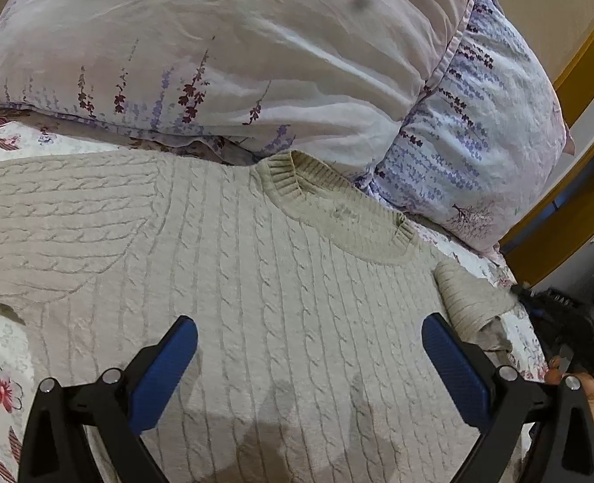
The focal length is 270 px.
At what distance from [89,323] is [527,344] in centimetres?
68.5

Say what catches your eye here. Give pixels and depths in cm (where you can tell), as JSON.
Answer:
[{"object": "folded-in sleeve", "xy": [471, 299], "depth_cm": 26.6}, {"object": "beige cable-knit sweater", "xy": [242, 273]}]

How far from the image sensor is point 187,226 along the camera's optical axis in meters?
0.18

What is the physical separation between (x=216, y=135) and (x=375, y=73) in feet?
0.55

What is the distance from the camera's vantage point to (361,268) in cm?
25.2

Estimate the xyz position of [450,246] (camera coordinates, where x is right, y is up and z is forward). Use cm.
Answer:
(27.2, -0.8, 42.8)

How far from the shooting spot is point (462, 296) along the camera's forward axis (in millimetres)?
271

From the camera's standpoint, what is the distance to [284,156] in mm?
238

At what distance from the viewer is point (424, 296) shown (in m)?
0.28

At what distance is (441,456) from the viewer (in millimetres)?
152

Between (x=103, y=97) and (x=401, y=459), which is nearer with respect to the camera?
(x=401, y=459)

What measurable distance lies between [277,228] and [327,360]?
11.2 cm

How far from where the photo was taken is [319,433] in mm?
134

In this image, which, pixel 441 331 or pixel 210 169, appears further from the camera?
pixel 210 169

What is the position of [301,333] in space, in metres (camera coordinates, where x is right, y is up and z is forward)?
(0.002, -0.062, 0.175)

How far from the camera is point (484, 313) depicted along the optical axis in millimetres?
246

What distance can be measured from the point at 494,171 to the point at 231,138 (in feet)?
1.27

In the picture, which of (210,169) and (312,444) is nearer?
(312,444)
